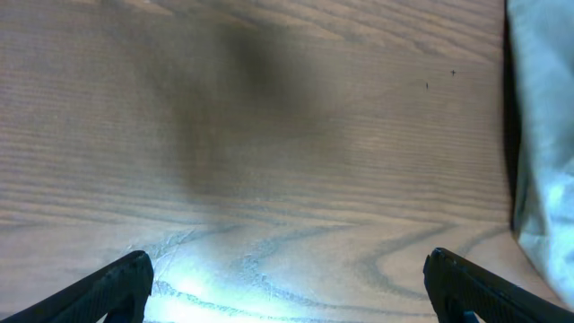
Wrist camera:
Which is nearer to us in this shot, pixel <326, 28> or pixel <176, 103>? pixel <176, 103>
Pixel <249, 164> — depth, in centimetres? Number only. 25.7
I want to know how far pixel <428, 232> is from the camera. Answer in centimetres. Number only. 29.0
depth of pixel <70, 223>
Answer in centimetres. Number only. 22.2
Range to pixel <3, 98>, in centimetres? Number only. 22.0
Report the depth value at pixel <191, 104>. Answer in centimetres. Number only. 25.1
